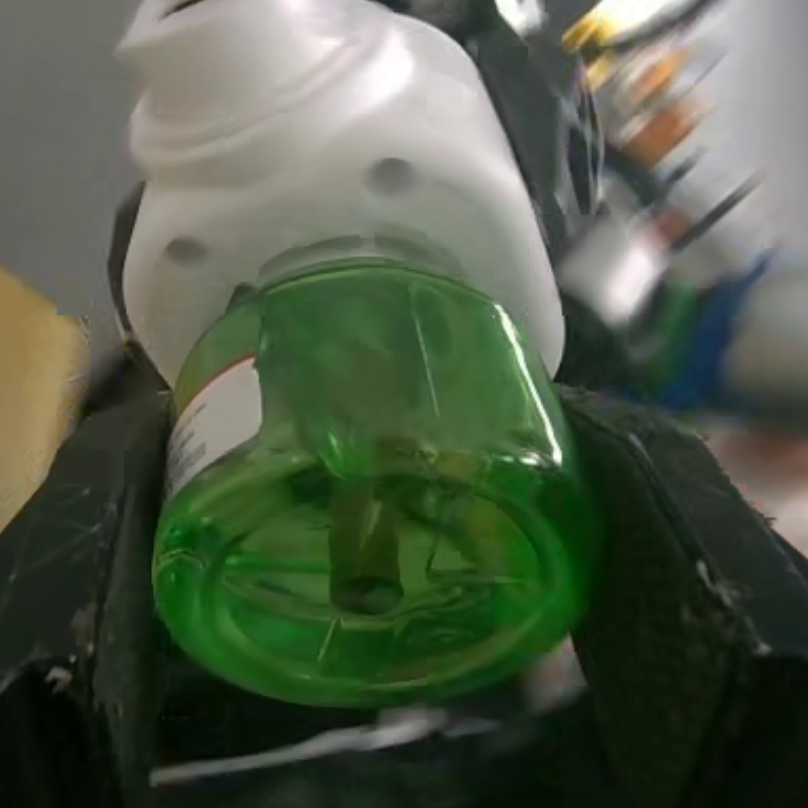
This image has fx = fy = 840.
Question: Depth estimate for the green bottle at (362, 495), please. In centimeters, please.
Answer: 7.0 centimeters

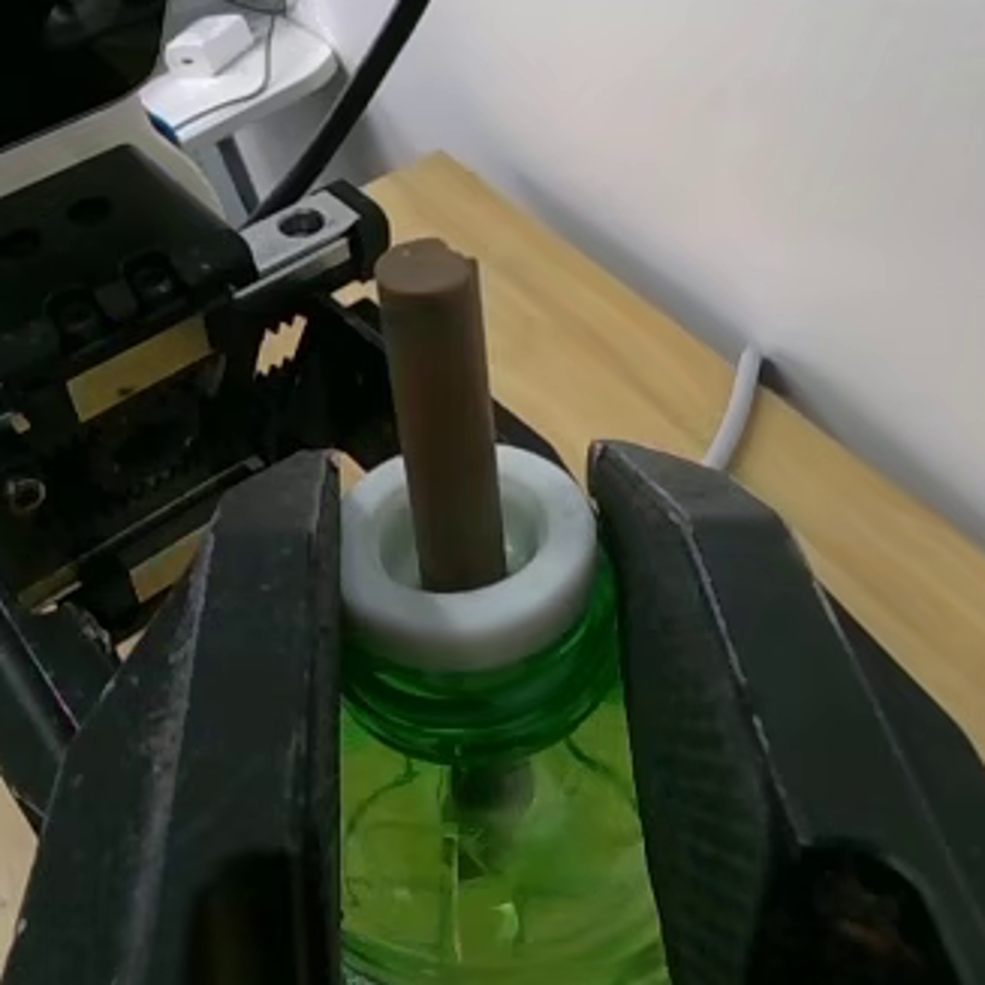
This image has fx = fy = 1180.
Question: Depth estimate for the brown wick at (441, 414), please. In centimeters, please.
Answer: 8.3 centimeters

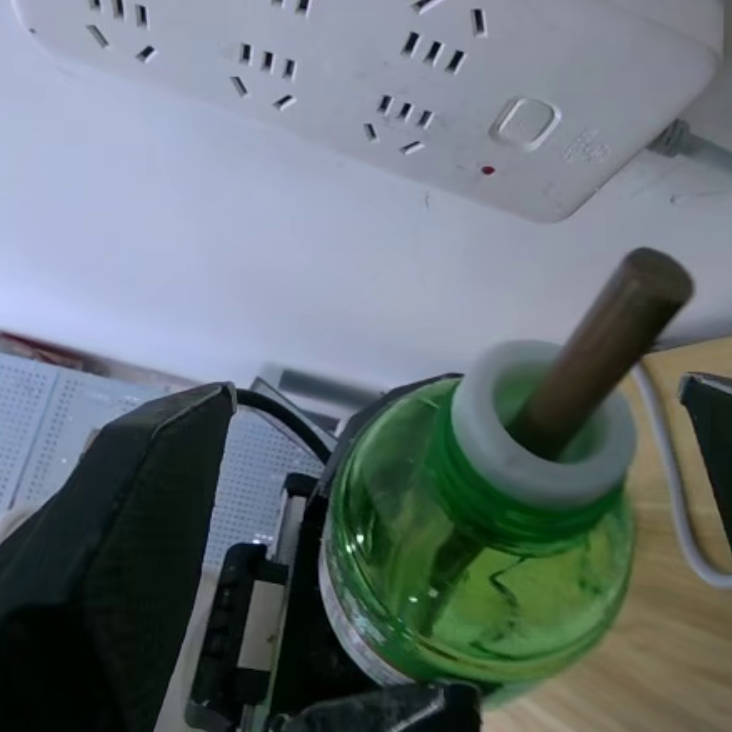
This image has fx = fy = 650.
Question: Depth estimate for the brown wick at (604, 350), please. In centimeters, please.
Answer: 6.9 centimeters

